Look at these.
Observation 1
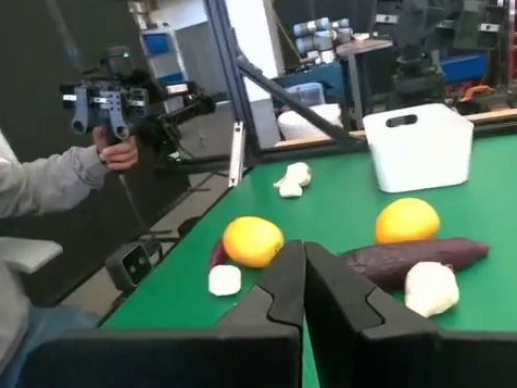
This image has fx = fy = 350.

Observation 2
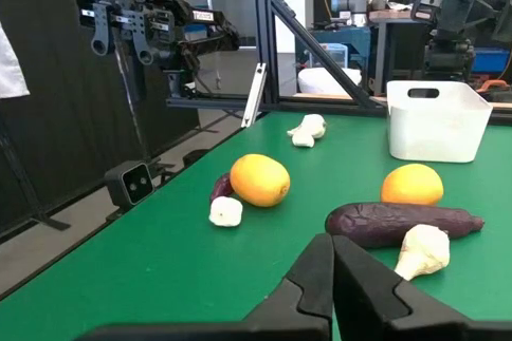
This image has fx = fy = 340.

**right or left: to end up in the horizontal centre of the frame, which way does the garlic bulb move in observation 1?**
left

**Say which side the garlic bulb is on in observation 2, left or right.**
right

